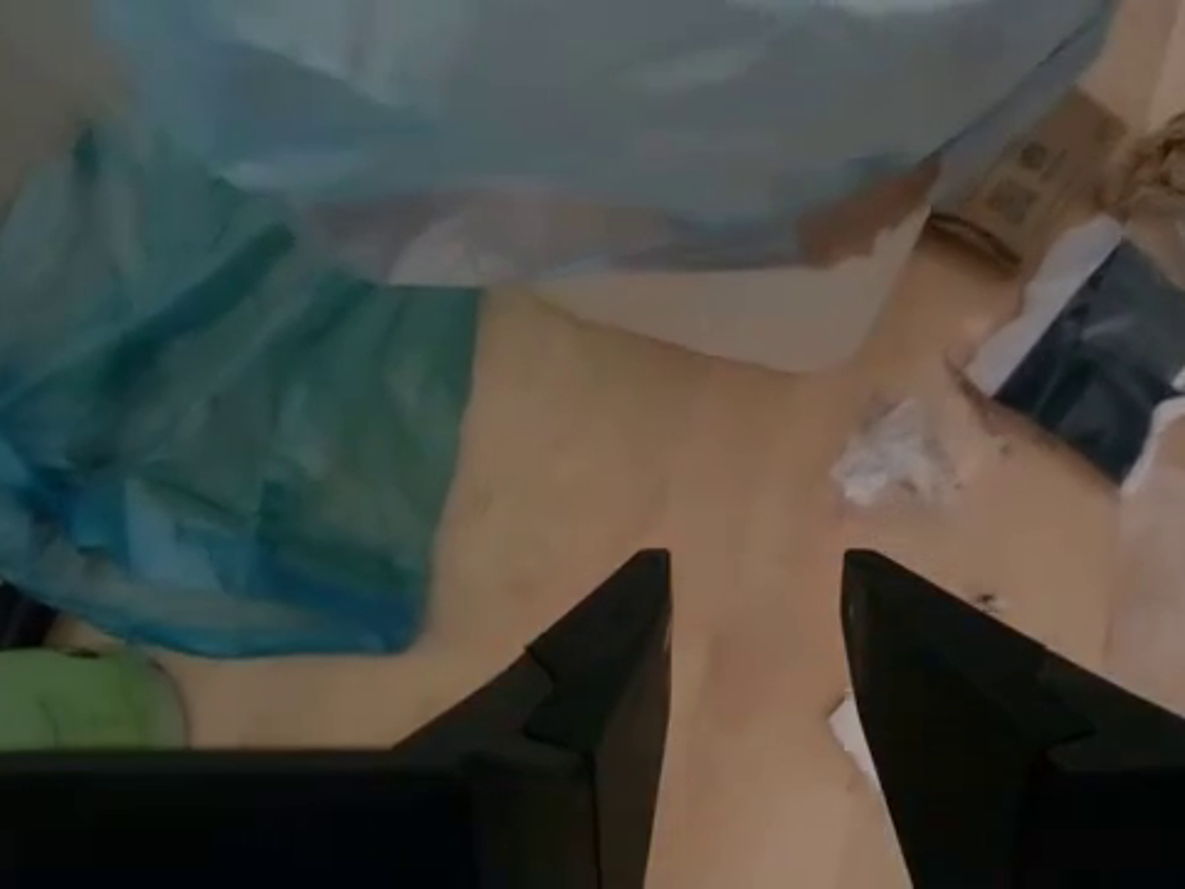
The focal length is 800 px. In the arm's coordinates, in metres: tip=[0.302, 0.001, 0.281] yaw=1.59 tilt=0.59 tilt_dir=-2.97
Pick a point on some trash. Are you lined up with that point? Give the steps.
Trash: at (183, 433)
Where the gripper would land: (776, 629)
Gap right in the picture: about -0.233 m
Gap up in the picture: about 0.074 m
Picture right, in the arm's axes = (cos(yaw), sin(yaw)) = (cos(1.59), sin(1.59)) = (-0.019, 1.000)
Picture up, in the arm's axes = (-sin(yaw), cos(yaw)) = (-1.000, -0.019)
Move = gap right * picture right + gap up * picture up = -0.233 * (-0.019, 1.000) + 0.074 * (-1.000, -0.019) = (-0.070, -0.234) m
Target = tip + move = (0.302, 0.001) + (-0.070, -0.234) = (0.232, -0.233) m
Length of the move = sqrt((-0.070)^2 + (-0.234)^2) = 0.244 m
Lined up (within 0.02 m)? 0.244 >= 0.02, so no
